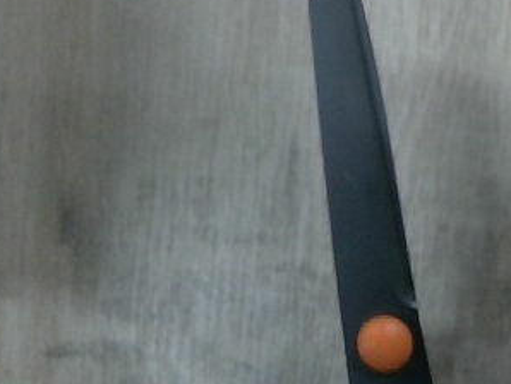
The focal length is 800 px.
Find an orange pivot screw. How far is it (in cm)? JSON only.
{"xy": [384, 342], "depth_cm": 14.2}
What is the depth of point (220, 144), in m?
0.169
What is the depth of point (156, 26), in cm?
16.7
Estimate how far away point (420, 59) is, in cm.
16.3
